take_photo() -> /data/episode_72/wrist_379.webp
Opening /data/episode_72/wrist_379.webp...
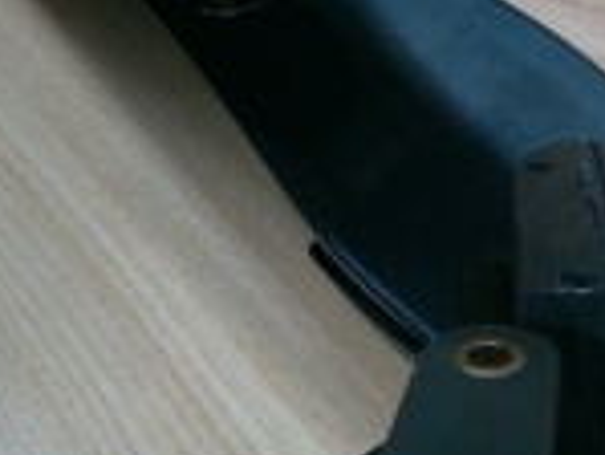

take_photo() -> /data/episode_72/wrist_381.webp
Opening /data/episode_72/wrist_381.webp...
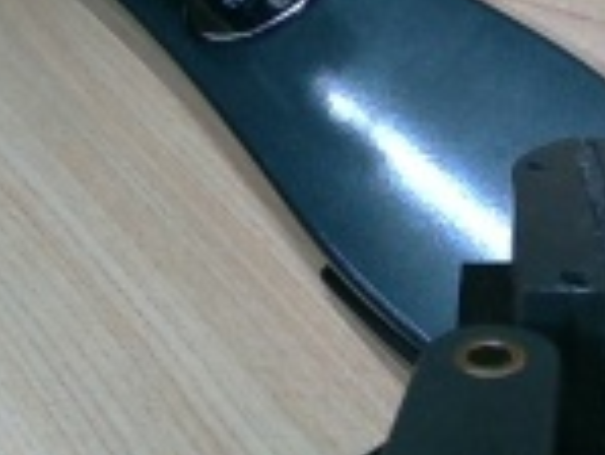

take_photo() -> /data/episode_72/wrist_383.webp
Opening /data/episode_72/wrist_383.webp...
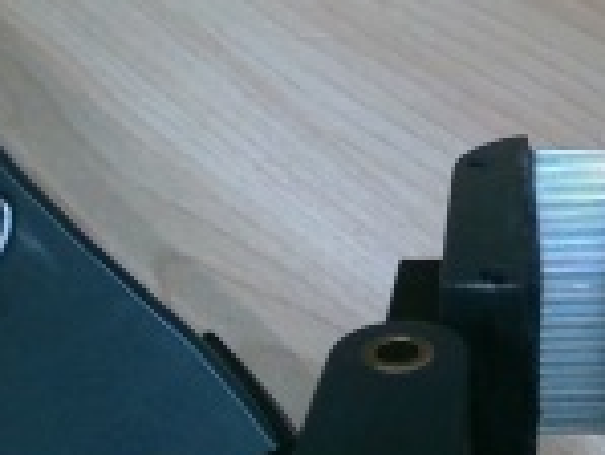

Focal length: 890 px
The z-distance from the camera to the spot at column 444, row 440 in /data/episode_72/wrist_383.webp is 61 mm.
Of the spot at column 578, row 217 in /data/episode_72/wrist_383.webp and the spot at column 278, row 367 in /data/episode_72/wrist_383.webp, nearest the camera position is the spot at column 578, row 217 in /data/episode_72/wrist_383.webp.
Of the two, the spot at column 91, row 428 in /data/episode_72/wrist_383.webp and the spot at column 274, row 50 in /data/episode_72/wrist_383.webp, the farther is the spot at column 274, row 50 in /data/episode_72/wrist_383.webp.
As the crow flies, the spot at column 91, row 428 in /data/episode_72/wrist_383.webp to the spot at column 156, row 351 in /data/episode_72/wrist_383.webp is 17 mm.
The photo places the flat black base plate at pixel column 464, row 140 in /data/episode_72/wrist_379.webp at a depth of 127 mm.
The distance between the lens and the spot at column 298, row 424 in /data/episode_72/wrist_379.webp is 132 mm.
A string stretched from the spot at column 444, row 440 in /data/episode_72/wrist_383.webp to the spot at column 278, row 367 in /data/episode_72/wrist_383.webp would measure 123 mm.
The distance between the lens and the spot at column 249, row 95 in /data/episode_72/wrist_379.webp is 147 mm.
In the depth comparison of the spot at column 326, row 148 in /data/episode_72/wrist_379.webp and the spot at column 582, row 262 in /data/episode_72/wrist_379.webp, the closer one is the spot at column 582, row 262 in /data/episode_72/wrist_379.webp.
